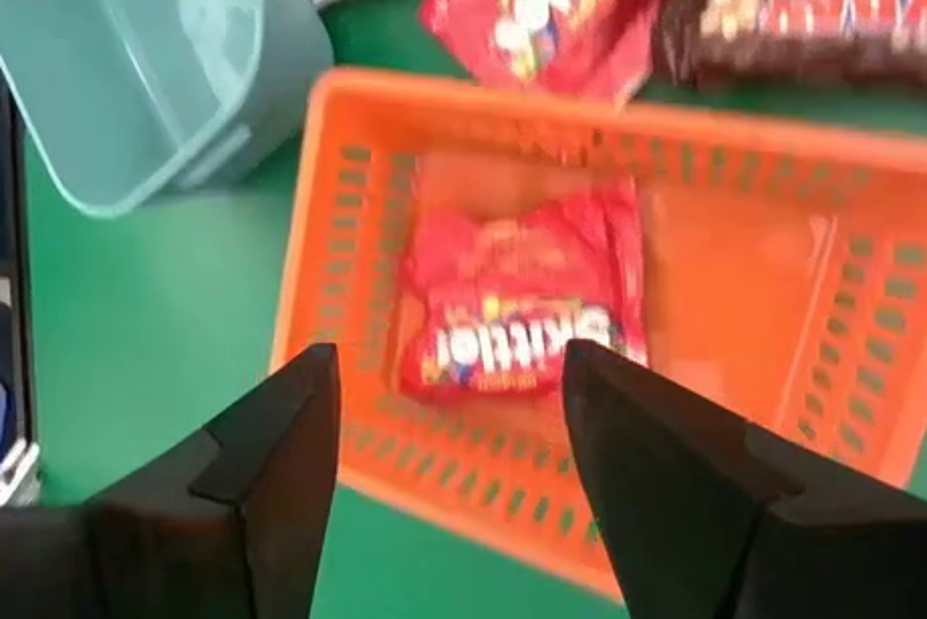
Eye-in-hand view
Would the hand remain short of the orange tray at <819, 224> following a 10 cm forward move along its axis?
No.

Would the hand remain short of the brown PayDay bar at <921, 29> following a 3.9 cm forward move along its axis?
Yes.

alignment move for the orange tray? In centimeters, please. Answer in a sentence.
Go 10.9 cm right and 0.5 cm up.

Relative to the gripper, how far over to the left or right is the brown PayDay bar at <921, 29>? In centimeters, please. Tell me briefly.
Roughly 11.2 cm right.

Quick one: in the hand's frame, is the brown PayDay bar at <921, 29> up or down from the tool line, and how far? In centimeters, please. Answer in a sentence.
Go 5.6 cm up.

